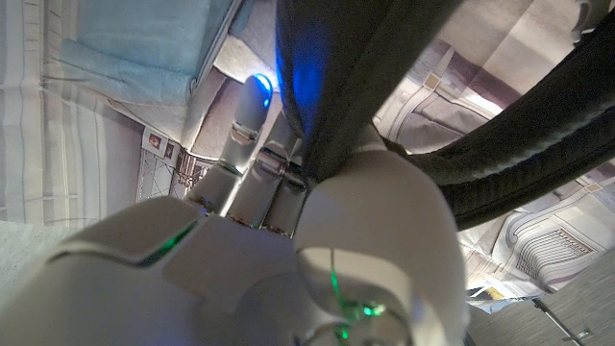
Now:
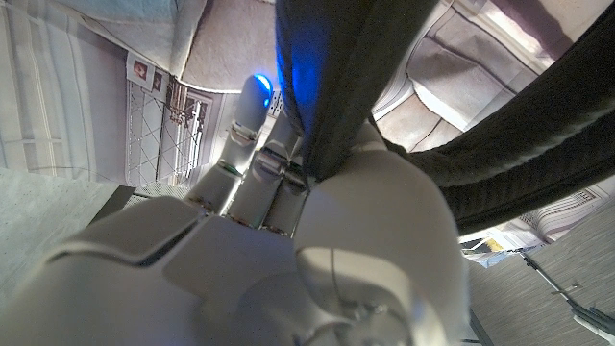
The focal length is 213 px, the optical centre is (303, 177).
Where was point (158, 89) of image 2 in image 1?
[169, 157]
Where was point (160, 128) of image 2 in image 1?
[169, 188]
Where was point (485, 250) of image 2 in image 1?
[486, 297]
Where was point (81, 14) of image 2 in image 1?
[107, 98]
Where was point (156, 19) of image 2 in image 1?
[172, 103]
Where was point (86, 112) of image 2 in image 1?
[103, 173]
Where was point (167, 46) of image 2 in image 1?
[180, 123]
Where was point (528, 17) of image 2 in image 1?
[505, 100]
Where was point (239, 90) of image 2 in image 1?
hidden
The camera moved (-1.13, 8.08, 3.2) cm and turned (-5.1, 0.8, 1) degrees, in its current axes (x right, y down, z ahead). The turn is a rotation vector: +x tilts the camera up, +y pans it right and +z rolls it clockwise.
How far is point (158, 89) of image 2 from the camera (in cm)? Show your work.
Match in image 1: (169, 157)
Lens distortion: small, but non-square pixels can throw off triangulation
Depth by eye ≈ 40.2 cm
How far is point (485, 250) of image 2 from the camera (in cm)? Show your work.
Match in image 1: (486, 297)
Lens distortion: small, but non-square pixels can throw off triangulation
Depth by eye ≈ 85.3 cm
